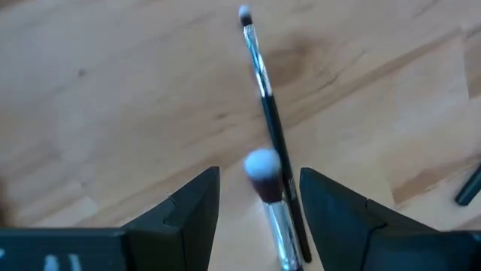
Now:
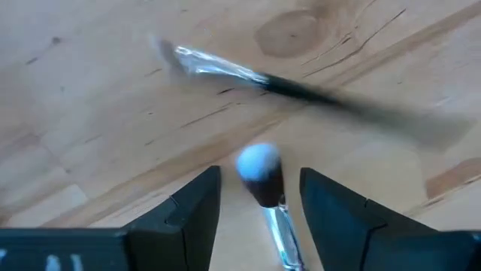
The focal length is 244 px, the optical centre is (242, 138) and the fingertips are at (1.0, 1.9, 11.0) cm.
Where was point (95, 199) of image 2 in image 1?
[106, 209]
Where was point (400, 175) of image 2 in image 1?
[371, 184]
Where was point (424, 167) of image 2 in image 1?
[388, 177]
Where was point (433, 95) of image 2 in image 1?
[391, 118]
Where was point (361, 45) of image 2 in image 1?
[334, 77]
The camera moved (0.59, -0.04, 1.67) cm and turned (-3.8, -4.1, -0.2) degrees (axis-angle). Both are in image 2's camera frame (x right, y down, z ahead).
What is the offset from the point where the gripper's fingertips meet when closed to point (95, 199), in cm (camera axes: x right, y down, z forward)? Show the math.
In image 1: (106, 209)
Lens distortion: small
Corrected for the turn = (106, 209) rotated by (3.8, 4.1, 0.2) degrees = (130, 189)
Disparity in x = 130 − 95 = 35 px
Pixels from centre = 130 − 242 = -112 px
Depth = (focal length × move right − pixels from centre × move ahead) / disparity = (244 × 0.59 − (-112) × 1.67) / 35 = (143.96 − (-187.04)) / 35 = 331 / 35 = 9.5 cm
Right of the camera = (x − centre x) × depth / focal length = (95 − 242) × 9.5 / 244 = -5.7 cm
Down from the camera = (y − centre y) × depth / focal length = (199 − 138) × 9.5 / 244 = 2.4 cm
Offset = (right, down, depth) − fingertips = (-5.7, 2.4, 9.5) − (1.0, 1.9, 11.0) = (-6.7, 0.5, -1.5) cm
Is that point where the fingertips would close? no
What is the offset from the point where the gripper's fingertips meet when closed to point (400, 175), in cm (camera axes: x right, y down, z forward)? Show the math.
In image 1: (371, 184)
Lens distortion: small
Corrected for the turn = (371, 184) rotated by (3.8, 4.1, 0.2) degrees = (393, 169)
Disparity in x = 393 − 400 = -7 px, too small to triangulate
Estimated depth ≈ 11.4 cm
Right of the camera = (x − centre x) × depth / focal length = (400 − 242) × 11.4 / 244 = 7.4 cm
Down from the camera = (y − centre y) × depth / focal length = (175 − 138) × 11.4 / 244 = 1.7 cm
Offset = (right, down, depth) − fingertips = (7.4, 1.7, 11.4) − (1.0, 1.9, 11.0) = (6.4, -0.2, 0.4) cm
Is that point where the fingertips would close? no
